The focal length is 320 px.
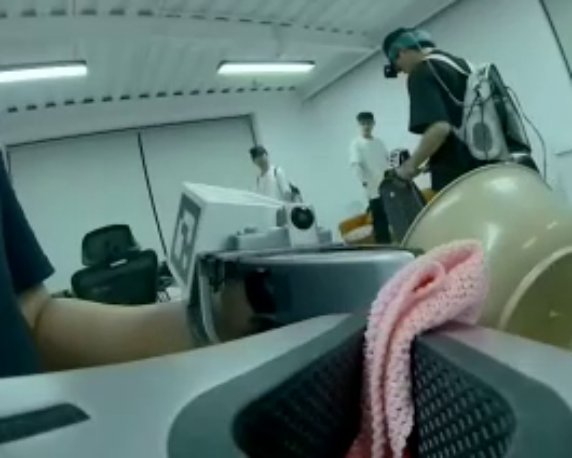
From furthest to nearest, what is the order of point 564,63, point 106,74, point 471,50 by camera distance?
point 106,74
point 471,50
point 564,63

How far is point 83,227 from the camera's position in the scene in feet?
13.217

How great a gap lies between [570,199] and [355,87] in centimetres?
329.8

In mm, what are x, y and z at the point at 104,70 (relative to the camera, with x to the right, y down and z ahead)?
(-2074, -1592, 3266)

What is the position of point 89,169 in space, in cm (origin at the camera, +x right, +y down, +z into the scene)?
(-249.9, -63.5, 401.9)

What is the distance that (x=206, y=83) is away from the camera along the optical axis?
13.881 ft

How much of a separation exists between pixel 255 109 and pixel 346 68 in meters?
1.505

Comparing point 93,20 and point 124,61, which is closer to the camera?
point 93,20

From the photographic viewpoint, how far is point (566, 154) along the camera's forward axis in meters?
2.024

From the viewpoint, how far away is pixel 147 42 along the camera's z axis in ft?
8.779

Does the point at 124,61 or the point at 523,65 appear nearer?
the point at 523,65

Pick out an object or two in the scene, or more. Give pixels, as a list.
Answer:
- pink cloth (400, 409)
- bowl (529, 253)

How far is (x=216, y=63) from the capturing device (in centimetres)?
373.3

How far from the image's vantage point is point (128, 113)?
4.087 m

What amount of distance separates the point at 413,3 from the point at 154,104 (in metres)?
3.576

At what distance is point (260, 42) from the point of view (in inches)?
121.44

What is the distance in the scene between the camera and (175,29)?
2.685 meters

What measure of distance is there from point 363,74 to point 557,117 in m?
2.710
